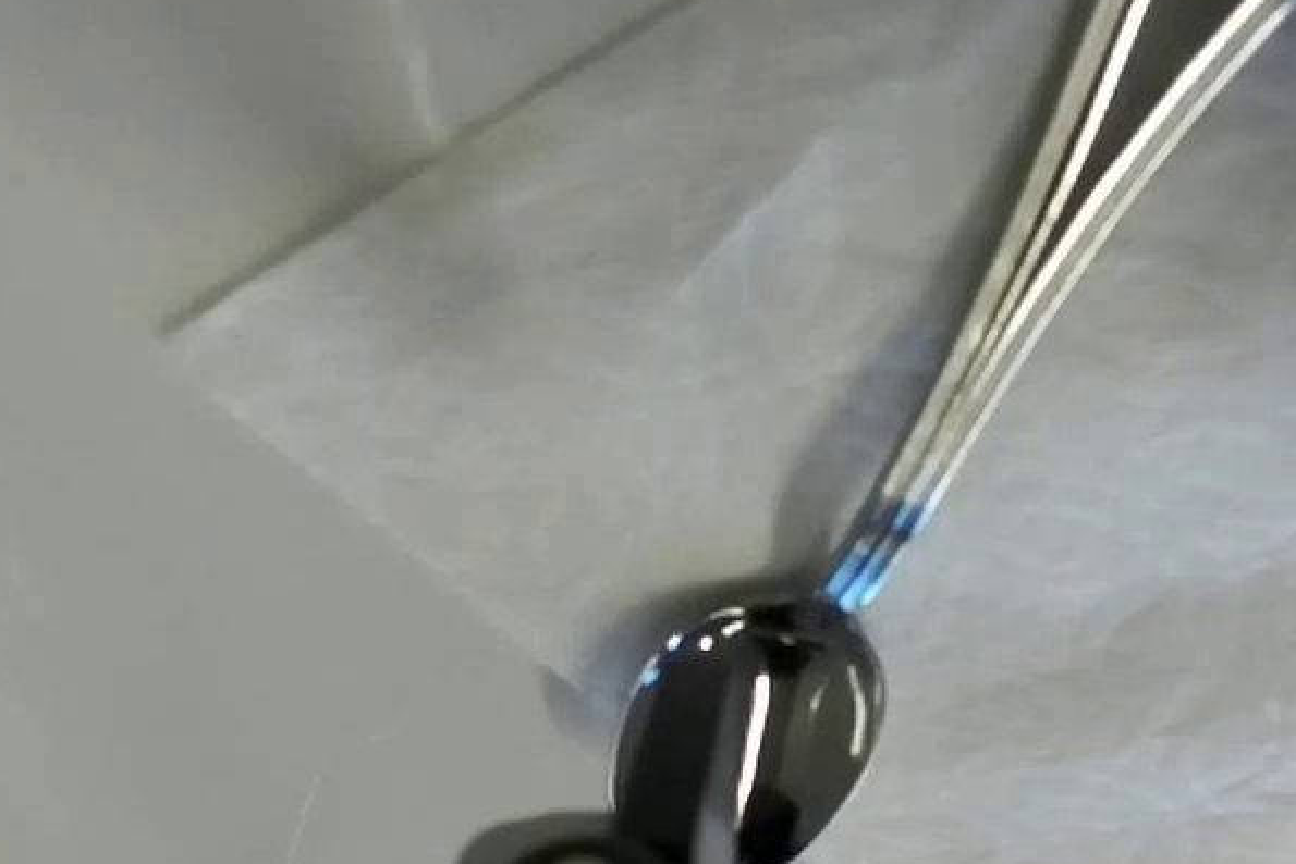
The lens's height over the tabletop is 5.2 inches.
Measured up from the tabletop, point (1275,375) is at 0.0 inches.
